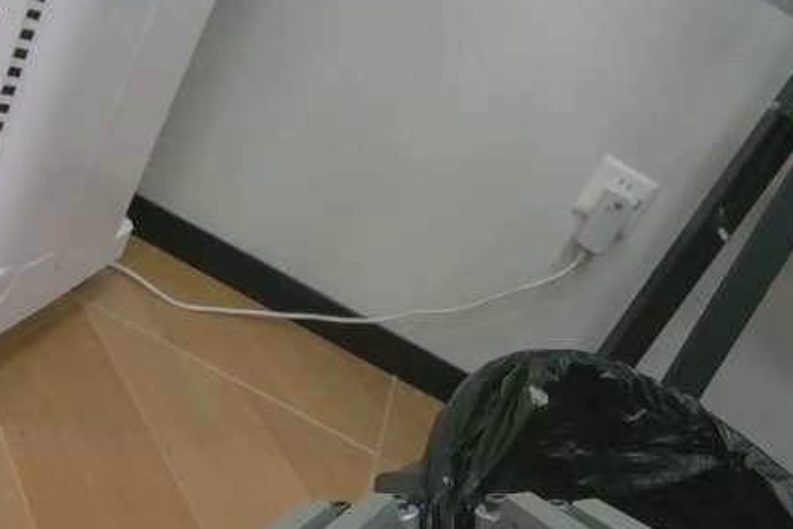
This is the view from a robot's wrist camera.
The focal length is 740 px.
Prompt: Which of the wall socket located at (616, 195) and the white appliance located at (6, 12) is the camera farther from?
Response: the wall socket

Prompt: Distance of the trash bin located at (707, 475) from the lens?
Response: 26.3 cm

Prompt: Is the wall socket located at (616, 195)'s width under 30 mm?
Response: no

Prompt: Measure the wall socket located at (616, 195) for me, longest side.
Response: 12.7 cm

